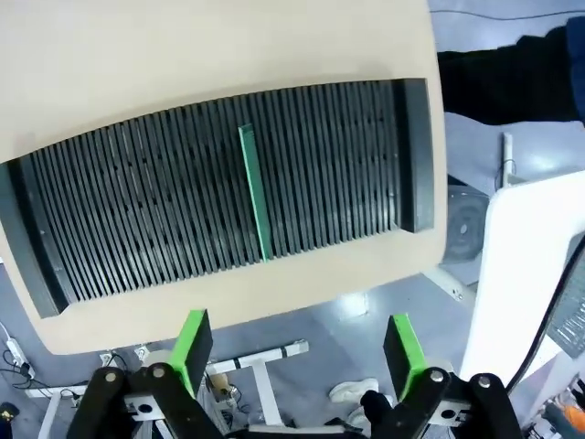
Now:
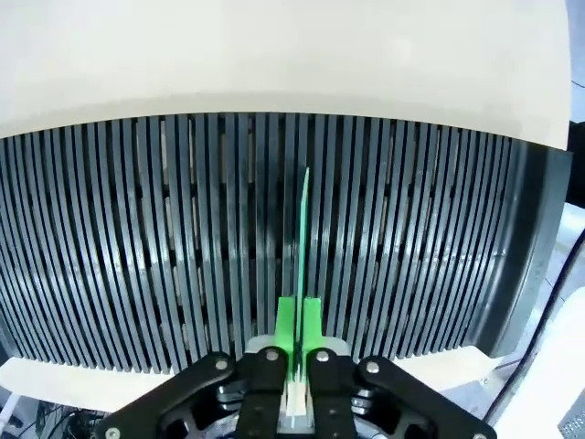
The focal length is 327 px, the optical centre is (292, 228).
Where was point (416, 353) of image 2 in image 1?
[355, 238]
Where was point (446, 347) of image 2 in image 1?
[377, 231]
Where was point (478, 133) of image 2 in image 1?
[351, 83]
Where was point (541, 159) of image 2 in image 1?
[401, 89]
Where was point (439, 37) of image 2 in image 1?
[316, 32]
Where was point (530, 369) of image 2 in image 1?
[479, 264]
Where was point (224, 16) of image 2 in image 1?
[183, 50]
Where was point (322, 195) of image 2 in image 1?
[260, 141]
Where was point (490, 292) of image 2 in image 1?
[396, 187]
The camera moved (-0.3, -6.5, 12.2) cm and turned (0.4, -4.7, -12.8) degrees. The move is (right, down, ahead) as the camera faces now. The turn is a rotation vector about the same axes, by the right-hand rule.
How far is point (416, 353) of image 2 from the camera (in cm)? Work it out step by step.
Match in image 1: (355, 238)
Lens distortion: too large to triangulate
Depth: about 24.0 cm
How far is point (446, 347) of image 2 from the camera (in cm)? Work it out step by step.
Match in image 1: (377, 231)
Lens distortion: too large to triangulate
Depth: about 24.5 cm
